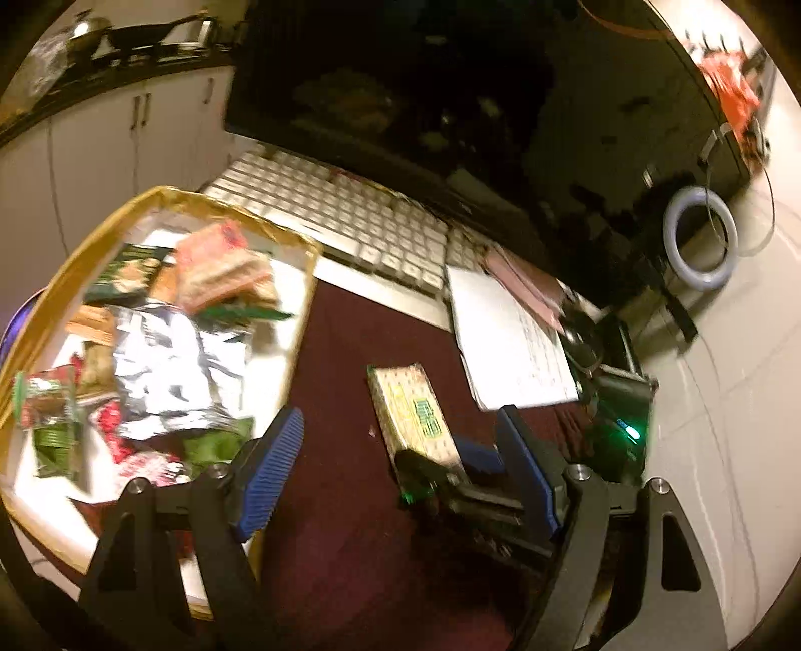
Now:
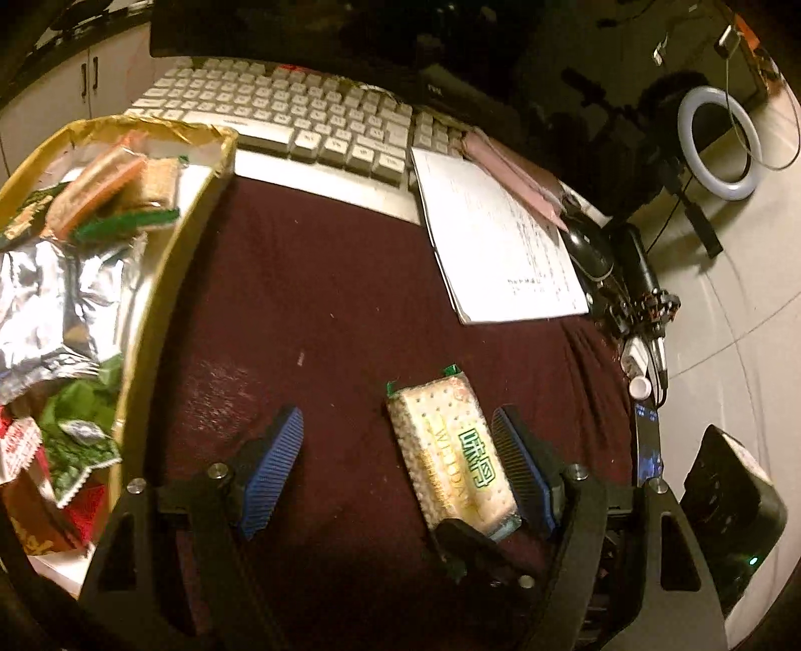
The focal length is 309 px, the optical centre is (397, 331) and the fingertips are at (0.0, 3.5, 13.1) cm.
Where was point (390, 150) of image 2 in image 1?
[430, 267]
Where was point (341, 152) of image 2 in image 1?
[395, 268]
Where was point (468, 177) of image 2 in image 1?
[488, 290]
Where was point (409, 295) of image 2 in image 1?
[443, 389]
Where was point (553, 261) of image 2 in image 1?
[551, 357]
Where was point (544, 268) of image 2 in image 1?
[542, 363]
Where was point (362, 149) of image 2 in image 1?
[411, 266]
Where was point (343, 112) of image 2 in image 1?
[394, 229]
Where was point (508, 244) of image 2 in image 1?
[516, 346]
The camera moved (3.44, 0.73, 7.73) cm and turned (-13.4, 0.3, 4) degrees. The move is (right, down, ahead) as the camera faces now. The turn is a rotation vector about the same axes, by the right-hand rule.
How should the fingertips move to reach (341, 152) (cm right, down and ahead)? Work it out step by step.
In image 1: (395, 268)
Lens distortion: too large to triangulate
Depth: about 21.2 cm
Right of the camera: about -4.4 cm
Down from the camera: about -14.1 cm
Offset = (right, down, depth) - fingertips = (-4.4, -14.1, 21.2) - (0.0, 3.5, 13.1) = (-4.4, -17.6, 8.1) cm
Between the fingers? no
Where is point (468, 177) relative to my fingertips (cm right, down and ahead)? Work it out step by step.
In image 1: (488, 290)
Lens distortion: too large to triangulate
Depth: about 26.1 cm
Right of the camera: about 6.7 cm
Down from the camera: about -14.6 cm
Offset = (right, down, depth) - fingertips = (6.7, -14.6, 26.1) - (0.0, 3.5, 13.1) = (6.7, -18.1, 13.0) cm
Between the fingers? no
